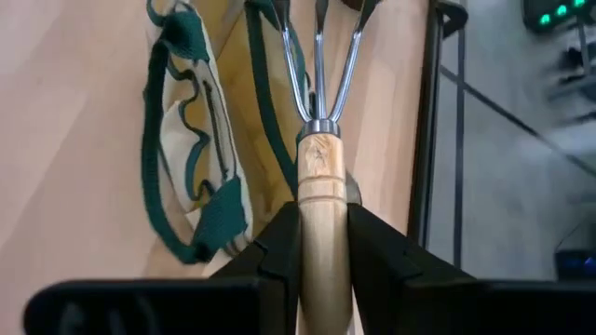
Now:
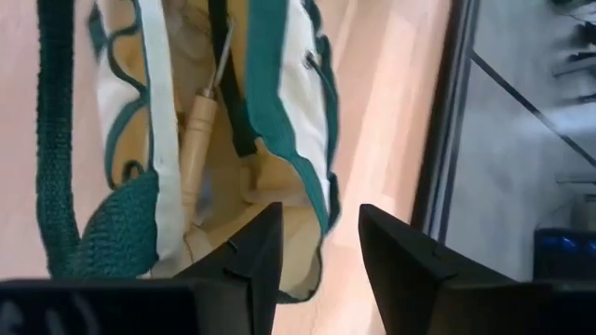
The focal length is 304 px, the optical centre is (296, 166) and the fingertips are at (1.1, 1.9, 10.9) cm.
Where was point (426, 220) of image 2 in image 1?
[420, 238]
